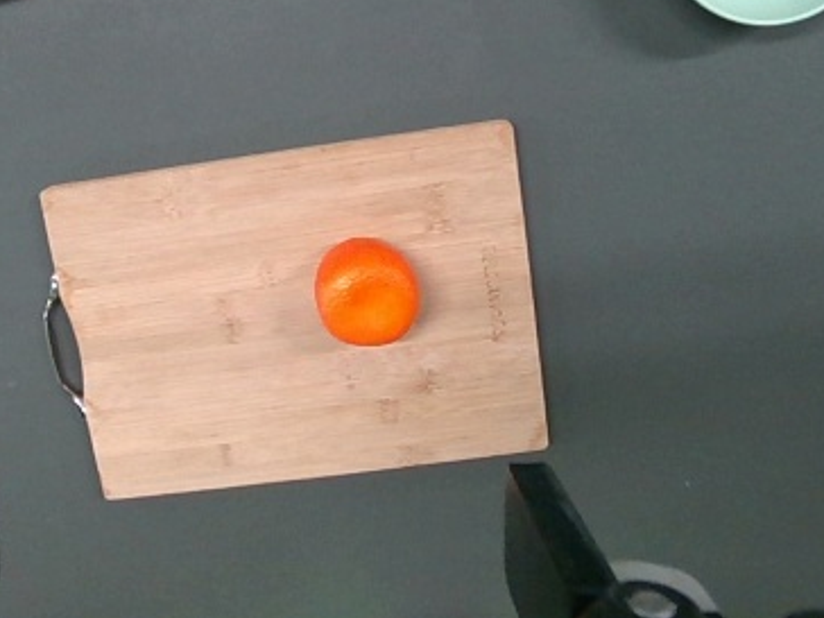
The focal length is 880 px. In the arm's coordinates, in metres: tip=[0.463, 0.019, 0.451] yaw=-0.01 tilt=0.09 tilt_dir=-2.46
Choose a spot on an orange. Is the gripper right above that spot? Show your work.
Orange: at (370, 295)
Going straight down, the gripper lands at: (337, 186)
Error right in the picture ≈ 0.022 m
Error up in the picture ≈ -0.061 m
Picture right, in the arm's axes = (cos(yaw), sin(yaw)) = (cos(-0.01), sin(-0.01)) = (1.000, -0.010)
Picture up, in the arm's axes = (-sin(yaw), cos(yaw)) = (0.010, 1.000)
Move = error right × picture right + error up × picture up = 0.022 × (1.000, -0.010) + (-0.061) × (0.010, 1.000) = (0.021, -0.061) m
Goal = tip + move = (0.463, 0.019) + (0.021, -0.061) = (0.484, -0.042) m
Length of the move = √(0.021² + (-0.061)²) = 0.065 m
Lined up (within 0.02 m)? 0.065 ≥ 0.02, so no
